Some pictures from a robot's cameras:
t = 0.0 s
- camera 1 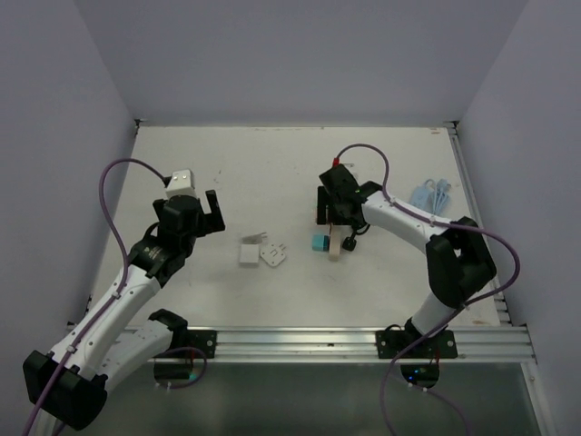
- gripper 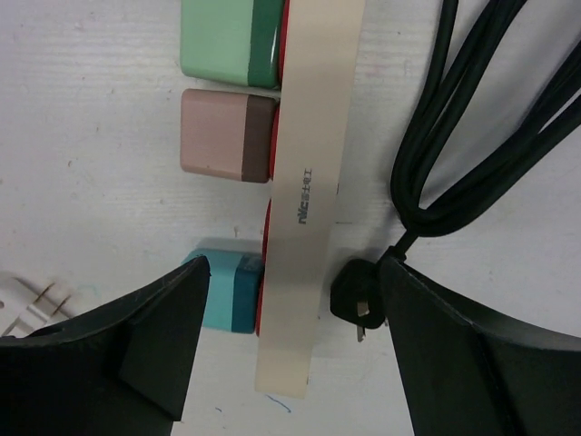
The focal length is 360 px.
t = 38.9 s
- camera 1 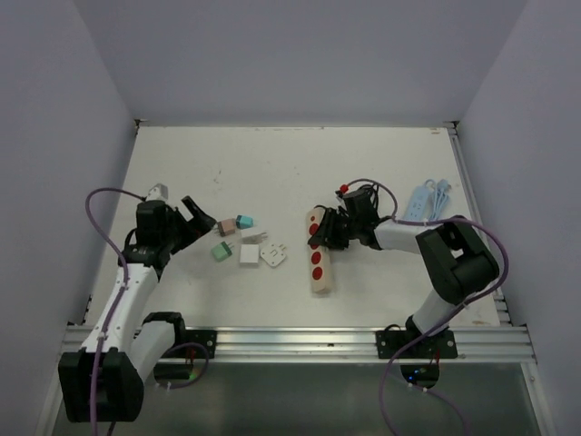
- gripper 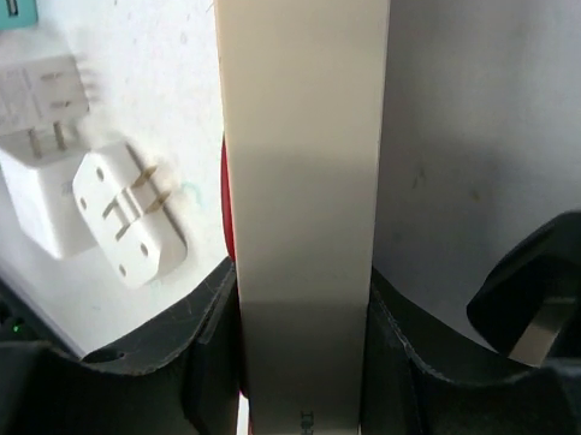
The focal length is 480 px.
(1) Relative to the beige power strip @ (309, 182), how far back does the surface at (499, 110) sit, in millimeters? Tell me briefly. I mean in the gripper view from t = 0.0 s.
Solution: Looks like 26 mm.
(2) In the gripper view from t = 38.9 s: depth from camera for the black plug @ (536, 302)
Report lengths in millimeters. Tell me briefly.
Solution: Roughly 104 mm.
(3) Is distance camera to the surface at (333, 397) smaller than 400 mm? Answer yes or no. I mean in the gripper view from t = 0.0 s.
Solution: Yes
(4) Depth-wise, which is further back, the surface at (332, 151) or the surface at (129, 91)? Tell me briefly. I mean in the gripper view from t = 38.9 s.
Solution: The surface at (129, 91) is further.
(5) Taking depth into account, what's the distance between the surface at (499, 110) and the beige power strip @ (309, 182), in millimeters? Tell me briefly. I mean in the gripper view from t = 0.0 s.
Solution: Somewhere around 108 mm.
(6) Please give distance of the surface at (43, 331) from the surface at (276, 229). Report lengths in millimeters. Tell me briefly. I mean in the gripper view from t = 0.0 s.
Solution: Best guess: 98 mm.
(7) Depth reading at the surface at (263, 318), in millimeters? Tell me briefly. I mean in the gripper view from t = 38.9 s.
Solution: Estimated at 97 mm.
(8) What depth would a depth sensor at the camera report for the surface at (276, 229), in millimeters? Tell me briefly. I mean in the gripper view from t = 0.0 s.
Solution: Somewhere near 160 mm.
